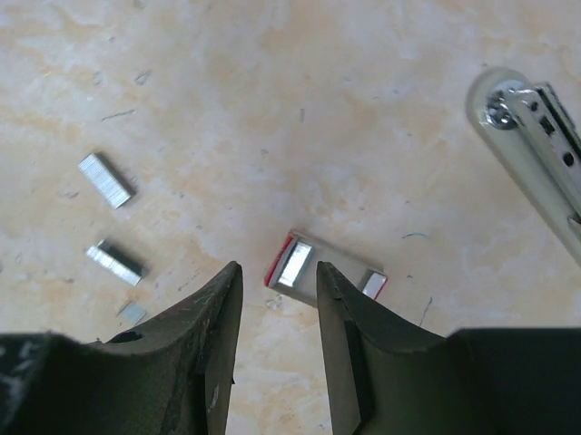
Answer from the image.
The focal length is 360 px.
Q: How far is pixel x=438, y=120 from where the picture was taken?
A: Roughly 0.211 m from the viewpoint.
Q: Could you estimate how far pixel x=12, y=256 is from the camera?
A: Close to 0.213 m.
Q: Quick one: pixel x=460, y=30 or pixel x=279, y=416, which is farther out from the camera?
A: Pixel x=279, y=416 is more distant.
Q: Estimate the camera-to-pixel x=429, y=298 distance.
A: Around 0.236 m.
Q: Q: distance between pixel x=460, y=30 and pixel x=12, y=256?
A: Somewhere around 0.296 m.
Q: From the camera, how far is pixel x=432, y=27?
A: Somewhere near 0.200 m.
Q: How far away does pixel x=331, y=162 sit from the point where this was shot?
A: About 0.213 m from the camera.
